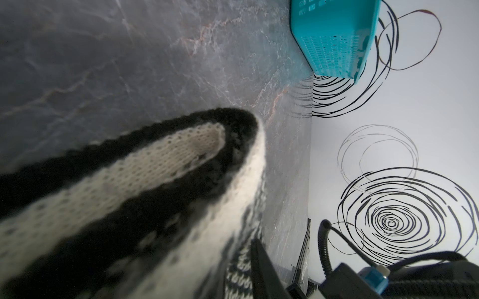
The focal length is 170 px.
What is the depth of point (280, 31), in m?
0.217
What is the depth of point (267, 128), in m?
0.207
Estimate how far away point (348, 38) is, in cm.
22.5
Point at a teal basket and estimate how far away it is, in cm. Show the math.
Pixel: (333, 26)
Edges: (297, 41), (373, 41)
Span in the image = 373 - 297 = 76 px
Real span ≈ 10.2 cm
Depth = focal length × real span / span in the image = 170 × 10.2 / 76 = 22.8 cm
